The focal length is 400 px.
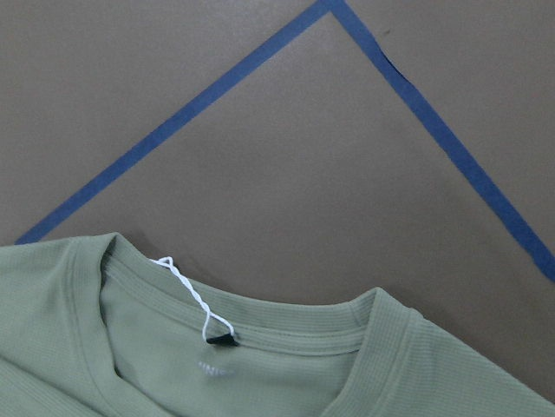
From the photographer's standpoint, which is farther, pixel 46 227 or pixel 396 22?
pixel 46 227

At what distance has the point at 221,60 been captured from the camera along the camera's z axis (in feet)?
0.821

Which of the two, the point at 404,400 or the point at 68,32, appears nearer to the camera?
the point at 404,400

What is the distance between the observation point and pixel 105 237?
0.802 ft

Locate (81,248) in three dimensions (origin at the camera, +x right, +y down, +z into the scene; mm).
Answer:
(-122, 25, 249)

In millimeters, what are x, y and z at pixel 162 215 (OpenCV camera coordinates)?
(-71, 5, 247)

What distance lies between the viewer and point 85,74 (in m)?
0.265

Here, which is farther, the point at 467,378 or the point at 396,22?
the point at 396,22

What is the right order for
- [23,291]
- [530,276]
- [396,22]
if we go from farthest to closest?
[23,291]
[396,22]
[530,276]

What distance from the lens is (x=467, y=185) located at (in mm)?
217

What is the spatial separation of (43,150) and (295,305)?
0.192m

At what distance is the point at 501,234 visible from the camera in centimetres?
21.2

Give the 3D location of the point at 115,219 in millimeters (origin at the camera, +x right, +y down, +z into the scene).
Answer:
(-102, 8, 251)

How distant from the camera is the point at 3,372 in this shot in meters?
0.253

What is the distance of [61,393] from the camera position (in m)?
0.246

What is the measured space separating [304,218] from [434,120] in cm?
9.0

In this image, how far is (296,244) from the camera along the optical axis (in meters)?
0.231

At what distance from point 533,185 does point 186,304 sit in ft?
0.666

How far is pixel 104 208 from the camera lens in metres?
0.253

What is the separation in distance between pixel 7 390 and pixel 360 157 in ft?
0.866

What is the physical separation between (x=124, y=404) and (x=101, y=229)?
0.106 m

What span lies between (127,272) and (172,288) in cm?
3.0

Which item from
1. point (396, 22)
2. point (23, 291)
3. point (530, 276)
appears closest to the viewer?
point (530, 276)
